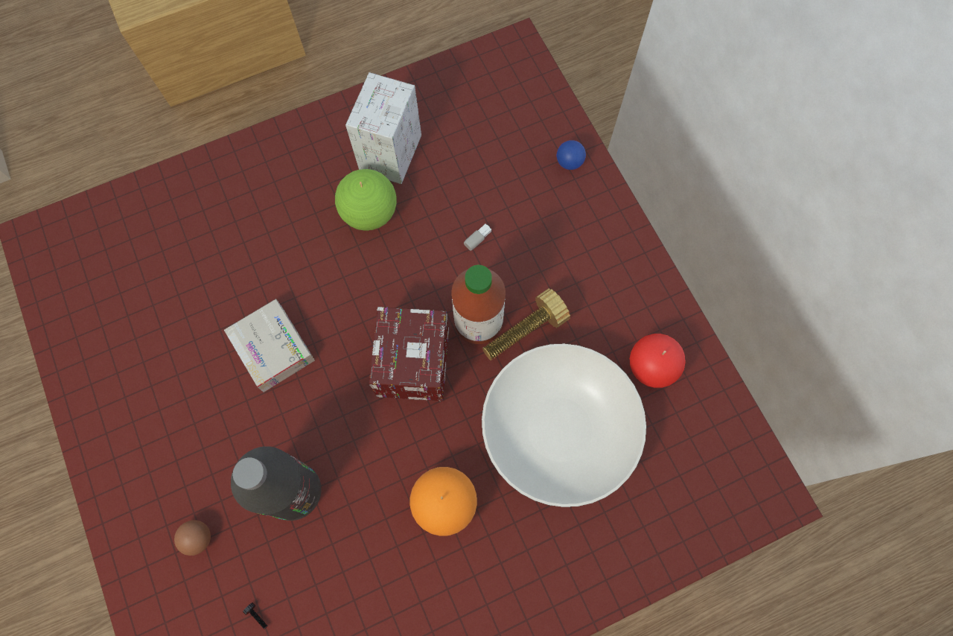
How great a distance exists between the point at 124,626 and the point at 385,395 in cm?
39.8

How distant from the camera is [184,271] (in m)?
1.013

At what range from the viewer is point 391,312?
0.915 meters

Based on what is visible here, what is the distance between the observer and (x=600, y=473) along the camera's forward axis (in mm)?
910

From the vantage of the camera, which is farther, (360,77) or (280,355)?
(360,77)

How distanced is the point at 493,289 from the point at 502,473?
21.3 centimetres

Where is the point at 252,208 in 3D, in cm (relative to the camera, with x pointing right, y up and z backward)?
(-30.9, 15.1, -104.1)

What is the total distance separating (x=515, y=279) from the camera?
100.7cm

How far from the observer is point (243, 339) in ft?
3.123

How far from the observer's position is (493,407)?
3.024ft

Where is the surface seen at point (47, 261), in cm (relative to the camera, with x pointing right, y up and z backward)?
(-57.7, 7.7, -101.8)

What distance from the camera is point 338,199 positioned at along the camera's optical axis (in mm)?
980

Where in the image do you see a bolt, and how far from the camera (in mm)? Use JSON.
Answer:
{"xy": [255, 614], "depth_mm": 870}

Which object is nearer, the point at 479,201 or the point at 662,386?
the point at 662,386

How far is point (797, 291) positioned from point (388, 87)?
722 mm

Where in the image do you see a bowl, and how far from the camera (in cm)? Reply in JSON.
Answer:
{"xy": [563, 425], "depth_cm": 94.2}

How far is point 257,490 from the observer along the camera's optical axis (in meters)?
0.762

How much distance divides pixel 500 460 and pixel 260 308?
0.360 metres

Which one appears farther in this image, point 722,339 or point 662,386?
point 722,339
